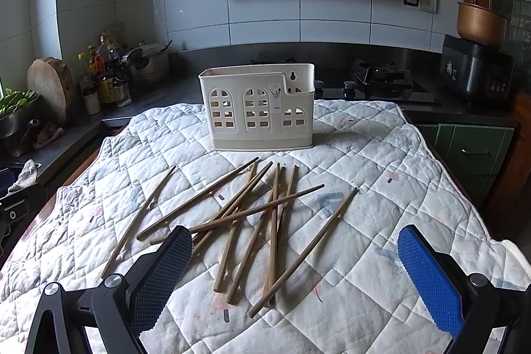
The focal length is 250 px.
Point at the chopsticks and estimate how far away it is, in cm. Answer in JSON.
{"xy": [250, 212], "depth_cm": 30.9}
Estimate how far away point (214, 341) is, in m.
0.18
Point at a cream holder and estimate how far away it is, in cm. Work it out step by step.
Location: (258, 107)
Edge pixels: (205, 110), (313, 106)
Apparent span = √((313 - 205)² + (110 - 106)²) = 108 px
Physical span ≈ 19.0 cm
Depth = focal length × physical span / apparent span = 250 × 19.0 / 108 = 44.0 cm
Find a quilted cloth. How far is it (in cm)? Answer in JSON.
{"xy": [375, 165], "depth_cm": 41.6}
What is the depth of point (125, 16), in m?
0.98
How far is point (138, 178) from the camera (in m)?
0.39
